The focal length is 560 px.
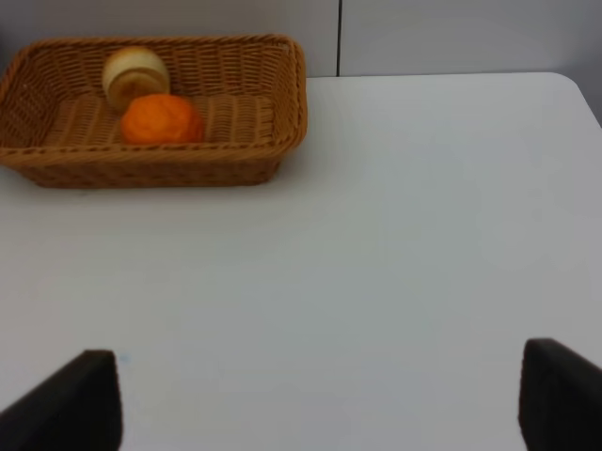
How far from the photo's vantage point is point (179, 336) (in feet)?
1.43

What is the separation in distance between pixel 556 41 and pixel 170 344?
1.730 feet

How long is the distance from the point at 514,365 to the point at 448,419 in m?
0.07

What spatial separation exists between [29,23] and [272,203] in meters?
0.34

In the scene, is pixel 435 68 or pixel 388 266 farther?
pixel 435 68

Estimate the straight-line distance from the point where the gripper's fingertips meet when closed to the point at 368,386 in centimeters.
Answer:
29.9

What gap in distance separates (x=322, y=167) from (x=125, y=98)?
20.9 centimetres

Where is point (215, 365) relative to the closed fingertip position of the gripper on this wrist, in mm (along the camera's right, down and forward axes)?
(-66, 69, 298)

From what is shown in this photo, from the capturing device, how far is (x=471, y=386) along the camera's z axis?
1.322ft

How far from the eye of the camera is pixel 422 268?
1.559ft

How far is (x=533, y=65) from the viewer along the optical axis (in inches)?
26.02

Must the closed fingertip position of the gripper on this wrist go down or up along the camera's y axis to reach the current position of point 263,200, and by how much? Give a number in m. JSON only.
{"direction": "up", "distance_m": 0.058}

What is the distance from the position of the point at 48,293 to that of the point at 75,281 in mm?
22

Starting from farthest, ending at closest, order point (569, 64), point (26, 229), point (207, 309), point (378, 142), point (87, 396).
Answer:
point (569, 64) → point (378, 142) → point (26, 229) → point (207, 309) → point (87, 396)

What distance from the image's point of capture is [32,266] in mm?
484

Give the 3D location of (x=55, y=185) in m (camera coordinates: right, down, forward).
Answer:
(-0.229, -0.041, 0.536)

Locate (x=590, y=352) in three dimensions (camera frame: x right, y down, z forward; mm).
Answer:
(213, 91, 420)

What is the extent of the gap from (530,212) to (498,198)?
3.1 centimetres

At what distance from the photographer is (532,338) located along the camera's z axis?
429mm

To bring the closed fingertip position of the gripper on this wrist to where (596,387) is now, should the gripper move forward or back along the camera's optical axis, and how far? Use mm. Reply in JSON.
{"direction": "back", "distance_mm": 26}

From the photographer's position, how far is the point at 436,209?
0.52 meters

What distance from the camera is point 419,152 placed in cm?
57.6

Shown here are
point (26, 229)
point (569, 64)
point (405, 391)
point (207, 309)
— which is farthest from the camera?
point (569, 64)

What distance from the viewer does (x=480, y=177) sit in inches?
21.64

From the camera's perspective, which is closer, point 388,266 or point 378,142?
point 388,266

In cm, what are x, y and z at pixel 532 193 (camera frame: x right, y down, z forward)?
(21.8, -3.4, 53.3)

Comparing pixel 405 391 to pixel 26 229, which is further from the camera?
pixel 26 229
